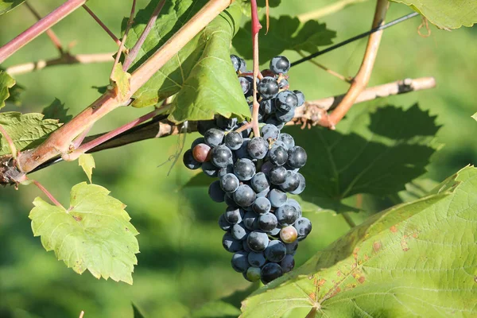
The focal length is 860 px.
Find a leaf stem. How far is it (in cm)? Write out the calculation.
Position in the image: (102, 25)
Edges: (83, 4), (120, 44)
Apparent size = √((120 − 83)² + (44 − 4)²) = 54 px
True size ≈ 3.8 cm
Distance from the camera = focal length × true size ÷ apparent size = 860 × 3.8 ÷ 54 = 60.5 cm
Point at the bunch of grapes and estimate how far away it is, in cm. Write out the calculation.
Position in the image: (257, 176)
Edges: (242, 60), (263, 282)
Apparent size = √((263 − 242)² + (282 − 60)²) = 223 px
True size ≈ 14.9 cm
Distance from the camera = focal length × true size ÷ apparent size = 860 × 14.9 ÷ 223 = 57.5 cm
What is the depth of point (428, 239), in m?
0.58
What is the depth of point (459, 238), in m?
0.58
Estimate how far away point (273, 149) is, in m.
0.56
